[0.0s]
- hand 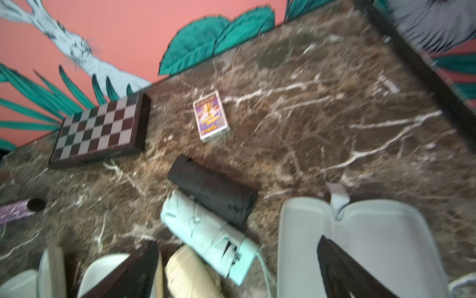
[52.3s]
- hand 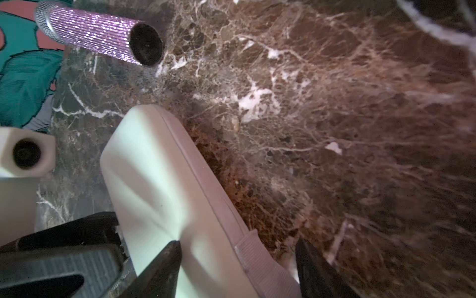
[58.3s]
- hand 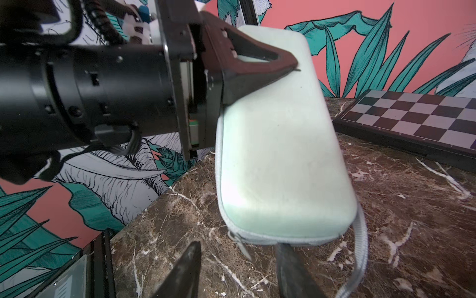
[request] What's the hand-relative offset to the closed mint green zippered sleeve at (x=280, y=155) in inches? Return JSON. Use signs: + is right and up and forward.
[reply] {"right_in": 0.8, "up_in": 1.7, "forward_in": 1.0}
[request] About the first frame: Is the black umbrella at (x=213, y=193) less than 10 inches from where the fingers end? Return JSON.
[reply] {"value": true}
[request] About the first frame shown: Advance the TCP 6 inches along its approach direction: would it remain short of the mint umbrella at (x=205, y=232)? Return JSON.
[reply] {"value": false}
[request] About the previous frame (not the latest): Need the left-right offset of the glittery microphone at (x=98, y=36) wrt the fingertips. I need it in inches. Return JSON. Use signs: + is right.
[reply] {"right_in": -6.0}
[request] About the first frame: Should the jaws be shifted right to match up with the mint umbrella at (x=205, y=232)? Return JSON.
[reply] {"value": false}
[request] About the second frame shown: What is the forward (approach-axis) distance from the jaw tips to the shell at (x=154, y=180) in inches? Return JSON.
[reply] {"value_in": 1.1}
